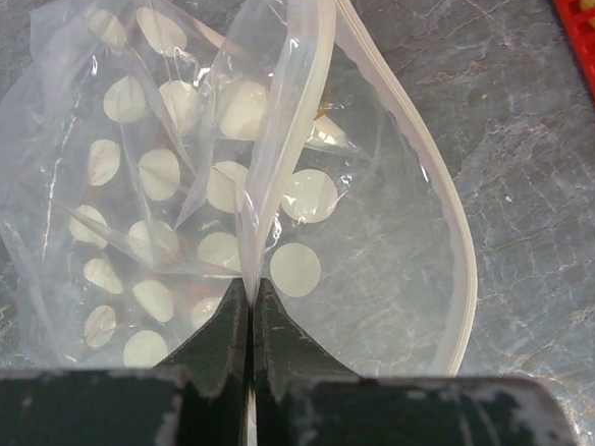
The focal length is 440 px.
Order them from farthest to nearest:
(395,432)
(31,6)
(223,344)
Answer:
(31,6)
(223,344)
(395,432)

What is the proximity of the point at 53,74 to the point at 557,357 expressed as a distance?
0.418 meters

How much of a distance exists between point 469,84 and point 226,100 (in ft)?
0.557

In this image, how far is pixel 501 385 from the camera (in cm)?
3.4

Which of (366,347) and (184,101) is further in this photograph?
(366,347)

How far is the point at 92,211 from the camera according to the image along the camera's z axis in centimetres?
28.4

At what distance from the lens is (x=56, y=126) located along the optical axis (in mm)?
281

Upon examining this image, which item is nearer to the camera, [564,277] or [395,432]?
[395,432]

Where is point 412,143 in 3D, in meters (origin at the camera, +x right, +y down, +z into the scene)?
(0.078, -0.055, 0.315)

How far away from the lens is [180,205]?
0.926 ft

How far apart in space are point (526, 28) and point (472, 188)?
115 mm

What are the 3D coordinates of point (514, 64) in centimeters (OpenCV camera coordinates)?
(14.9, -11.0, 32.1)

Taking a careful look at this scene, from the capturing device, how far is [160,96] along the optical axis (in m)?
0.280

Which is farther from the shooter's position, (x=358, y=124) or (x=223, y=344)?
(x=358, y=124)

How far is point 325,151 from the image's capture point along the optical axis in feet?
0.991

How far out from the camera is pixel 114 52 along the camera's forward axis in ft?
0.913

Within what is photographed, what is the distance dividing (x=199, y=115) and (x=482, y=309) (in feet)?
0.811

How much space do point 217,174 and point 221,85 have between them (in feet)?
0.188

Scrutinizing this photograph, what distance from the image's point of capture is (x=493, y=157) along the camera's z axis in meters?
0.326

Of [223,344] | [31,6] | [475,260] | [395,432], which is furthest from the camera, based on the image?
[475,260]

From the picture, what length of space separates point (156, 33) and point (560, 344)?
0.370 meters

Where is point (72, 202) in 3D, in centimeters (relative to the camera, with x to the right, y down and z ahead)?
(-15.1, -1.4, 28.4)

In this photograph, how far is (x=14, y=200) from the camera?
0.282m
